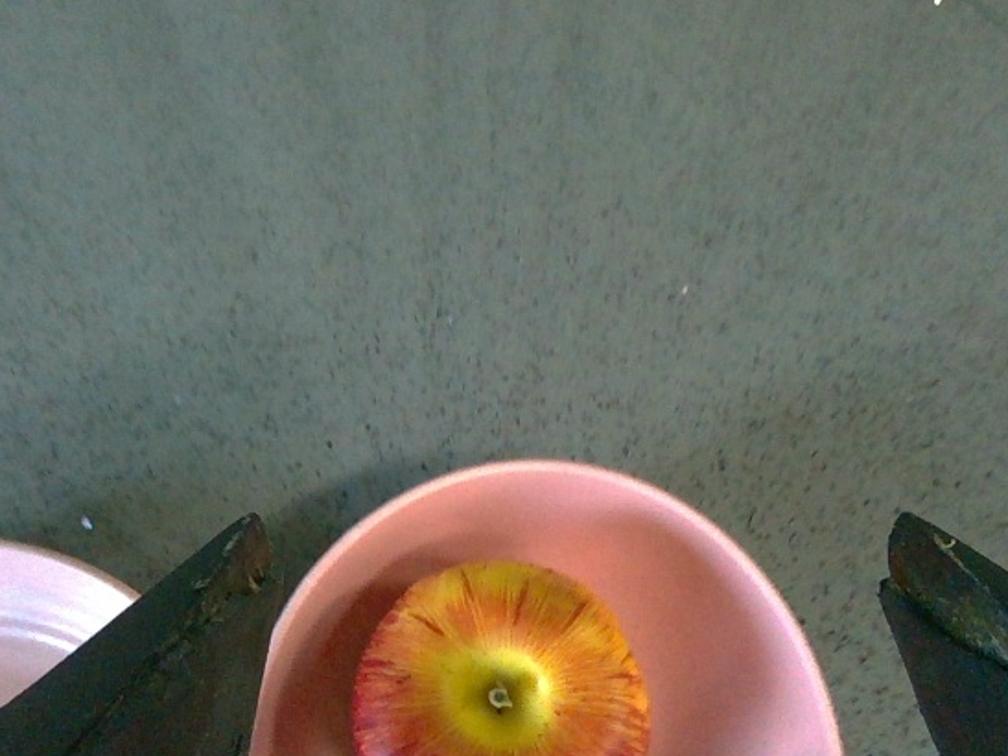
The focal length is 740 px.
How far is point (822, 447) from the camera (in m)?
0.27
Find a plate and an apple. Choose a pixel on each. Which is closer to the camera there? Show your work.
Plate: pixel (4, 609), depth ~ 20.3 cm
Apple: pixel (498, 683), depth ~ 16.0 cm
Depths: 16.0 < 20.3
Answer: apple
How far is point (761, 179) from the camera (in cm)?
34.3
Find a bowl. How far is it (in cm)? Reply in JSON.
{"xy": [745, 727], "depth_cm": 17.9}
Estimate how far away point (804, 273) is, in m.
0.31
